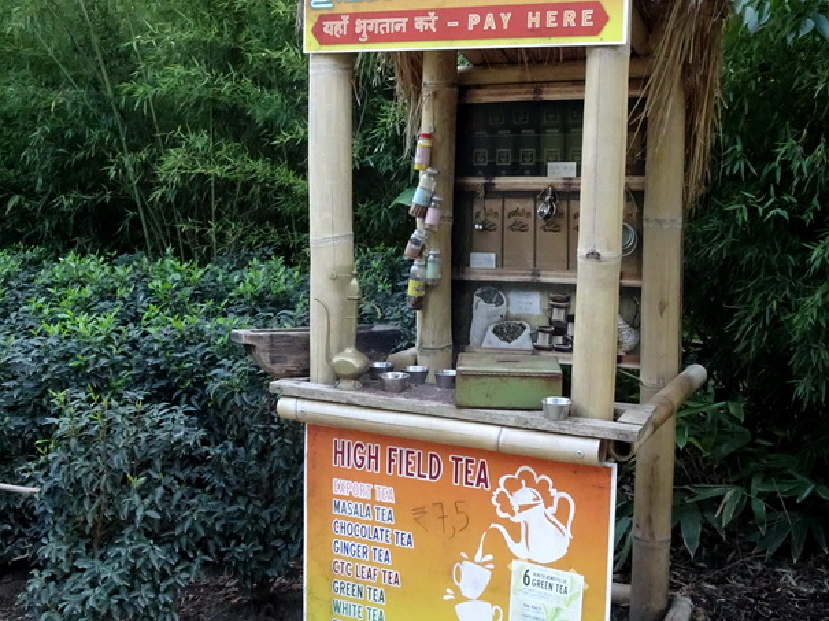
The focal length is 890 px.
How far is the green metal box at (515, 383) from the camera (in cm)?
234.4
